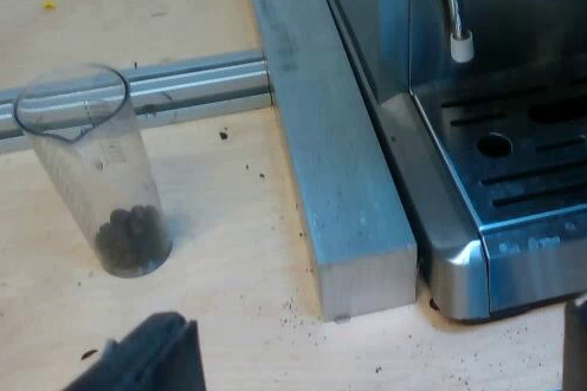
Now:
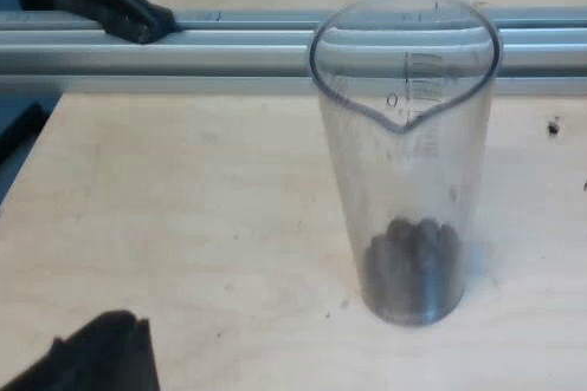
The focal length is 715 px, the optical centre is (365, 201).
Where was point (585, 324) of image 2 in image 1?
[250, 247]
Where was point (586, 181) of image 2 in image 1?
[247, 164]
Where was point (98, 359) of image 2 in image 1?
on the gripper
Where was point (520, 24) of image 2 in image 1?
[188, 70]
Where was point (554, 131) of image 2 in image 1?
[224, 137]
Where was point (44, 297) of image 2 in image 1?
out of view
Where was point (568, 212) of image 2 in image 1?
[237, 185]
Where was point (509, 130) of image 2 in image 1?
[194, 142]
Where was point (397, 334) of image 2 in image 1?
[129, 283]
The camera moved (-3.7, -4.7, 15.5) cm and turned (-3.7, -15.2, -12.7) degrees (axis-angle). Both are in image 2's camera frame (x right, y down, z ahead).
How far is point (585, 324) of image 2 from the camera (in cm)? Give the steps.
In image 1: (250, 247)
Lens distortion: small
With the camera's turn undone = (250, 247) rotated by (3.7, 15.2, 12.7) degrees = (437, 195)
Disparity in x = 437 − 585 = -148 px
Pixels from centre = 437 − 365 = 72 px
Depth = (focal length × move right − pixels from centre × move ahead) ÷ disparity = (715 × (-3.7) − 72 × 15.5) ÷ (-148) = (-2645.5 − 1116) ÷ (-148) = -3761.5 ÷ (-148) = 25.4 cm
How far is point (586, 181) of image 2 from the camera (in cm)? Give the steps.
In image 1: (247, 164)
Lens distortion: small
With the camera's turn undone = (247, 164) rotated by (3.7, 15.2, 12.7) degrees = (453, 114)
Disparity in x = 453 − 586 = -133 px
Pixels from centre = 453 − 365 = 88 px
Depth = (focal length × move right − pixels from centre × move ahead) ÷ disparity = (715 × (-3.7) − 88 × 15.5) ÷ (-133) = (-2645.5 − 1364) ÷ (-133) = -4009.5 ÷ (-133) = 30.1 cm
